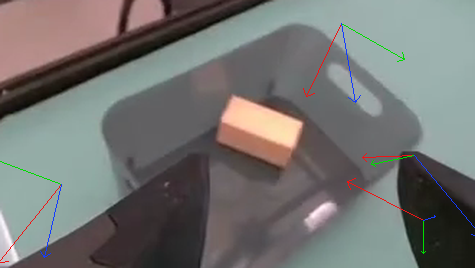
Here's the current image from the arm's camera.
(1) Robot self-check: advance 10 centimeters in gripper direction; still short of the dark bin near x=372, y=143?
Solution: yes
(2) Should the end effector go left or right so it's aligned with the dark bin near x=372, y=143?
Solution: right
